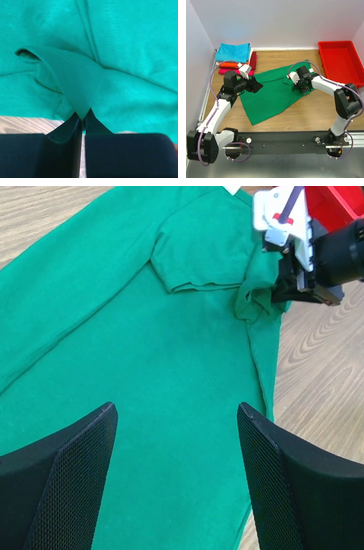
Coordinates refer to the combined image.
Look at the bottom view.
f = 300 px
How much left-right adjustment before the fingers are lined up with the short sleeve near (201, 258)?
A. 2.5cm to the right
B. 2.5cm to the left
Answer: A
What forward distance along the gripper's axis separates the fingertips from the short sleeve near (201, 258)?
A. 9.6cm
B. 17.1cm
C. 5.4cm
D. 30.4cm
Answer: D
